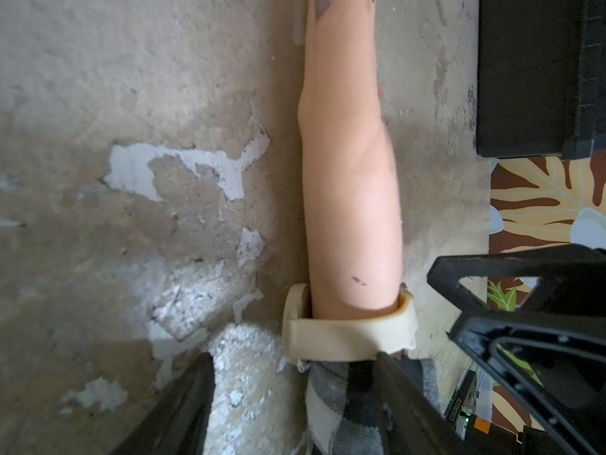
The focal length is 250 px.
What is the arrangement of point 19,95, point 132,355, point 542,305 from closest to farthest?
1. point 19,95
2. point 132,355
3. point 542,305

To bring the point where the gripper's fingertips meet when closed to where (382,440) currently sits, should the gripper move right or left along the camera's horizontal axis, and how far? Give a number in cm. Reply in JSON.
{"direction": "right", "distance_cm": 3.0}

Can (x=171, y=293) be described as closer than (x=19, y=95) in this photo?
No

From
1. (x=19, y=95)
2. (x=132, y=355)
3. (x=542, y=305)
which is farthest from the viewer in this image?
(x=542, y=305)

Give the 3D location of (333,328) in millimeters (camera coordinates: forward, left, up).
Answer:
(100, -12, -37)

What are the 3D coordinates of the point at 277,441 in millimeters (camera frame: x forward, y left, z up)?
(128, 13, -100)

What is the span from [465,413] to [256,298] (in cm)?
41.0

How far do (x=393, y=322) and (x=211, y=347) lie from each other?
0.236 ft

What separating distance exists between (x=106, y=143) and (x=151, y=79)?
0.078 feet

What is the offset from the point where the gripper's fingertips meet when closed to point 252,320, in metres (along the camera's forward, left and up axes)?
(0.016, 0.020, 0.011)

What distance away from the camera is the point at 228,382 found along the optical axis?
0.105 meters

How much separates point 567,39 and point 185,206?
0.452 metres

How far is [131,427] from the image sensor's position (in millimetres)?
81

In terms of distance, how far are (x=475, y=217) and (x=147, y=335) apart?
0.462 metres

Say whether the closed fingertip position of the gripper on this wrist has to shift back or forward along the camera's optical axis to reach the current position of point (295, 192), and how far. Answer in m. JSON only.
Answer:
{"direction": "forward", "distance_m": 0.030}

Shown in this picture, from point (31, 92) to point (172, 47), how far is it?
0.133 ft

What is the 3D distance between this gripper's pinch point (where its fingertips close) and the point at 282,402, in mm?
47

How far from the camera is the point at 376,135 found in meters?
0.098

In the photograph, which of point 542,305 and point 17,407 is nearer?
point 17,407

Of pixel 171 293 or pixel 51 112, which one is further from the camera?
pixel 171 293

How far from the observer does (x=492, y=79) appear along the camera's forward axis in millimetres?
359

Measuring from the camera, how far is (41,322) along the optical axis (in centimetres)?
6.4

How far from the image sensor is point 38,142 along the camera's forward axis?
0.201 feet

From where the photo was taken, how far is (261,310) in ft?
0.379

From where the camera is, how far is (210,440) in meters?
0.101

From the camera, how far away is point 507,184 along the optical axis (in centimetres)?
53.2

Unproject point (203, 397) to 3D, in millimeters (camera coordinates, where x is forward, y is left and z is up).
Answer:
(85, 34, -53)
